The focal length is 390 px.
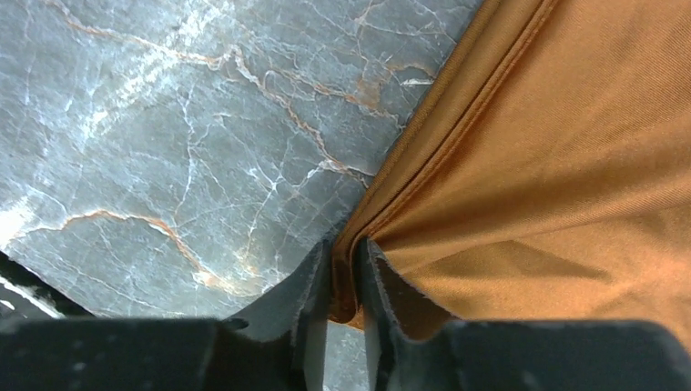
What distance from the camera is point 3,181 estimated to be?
13.4 centimetres

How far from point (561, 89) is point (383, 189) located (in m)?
0.071

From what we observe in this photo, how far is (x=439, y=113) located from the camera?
13.5 cm

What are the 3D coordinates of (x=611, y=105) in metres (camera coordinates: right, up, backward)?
(0.095, 0.032, -0.139)

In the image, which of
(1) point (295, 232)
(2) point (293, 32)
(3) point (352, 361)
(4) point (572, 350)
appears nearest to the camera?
(4) point (572, 350)

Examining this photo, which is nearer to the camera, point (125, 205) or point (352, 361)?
point (125, 205)

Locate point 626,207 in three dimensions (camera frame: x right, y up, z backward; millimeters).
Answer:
(106, -5, -146)

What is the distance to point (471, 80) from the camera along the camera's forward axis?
132 millimetres

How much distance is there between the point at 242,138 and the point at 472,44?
0.084 m

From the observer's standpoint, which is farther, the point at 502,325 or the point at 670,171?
the point at 670,171

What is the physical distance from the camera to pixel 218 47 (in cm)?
12.7

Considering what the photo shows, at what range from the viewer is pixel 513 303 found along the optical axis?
163mm

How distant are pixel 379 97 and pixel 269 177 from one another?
4.8cm

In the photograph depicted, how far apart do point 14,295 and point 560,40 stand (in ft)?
0.712

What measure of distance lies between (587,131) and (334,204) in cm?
9.6

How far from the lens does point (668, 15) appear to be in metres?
0.132

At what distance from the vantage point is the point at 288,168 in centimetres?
14.2

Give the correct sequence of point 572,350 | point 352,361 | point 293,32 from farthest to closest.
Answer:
point 352,361, point 293,32, point 572,350

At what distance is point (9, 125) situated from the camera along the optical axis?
12.9 centimetres

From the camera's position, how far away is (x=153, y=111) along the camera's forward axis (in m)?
0.132

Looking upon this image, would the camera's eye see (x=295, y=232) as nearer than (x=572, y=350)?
No

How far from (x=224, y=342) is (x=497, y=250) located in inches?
5.51

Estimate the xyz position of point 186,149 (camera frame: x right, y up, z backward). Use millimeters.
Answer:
(-55, 16, -136)
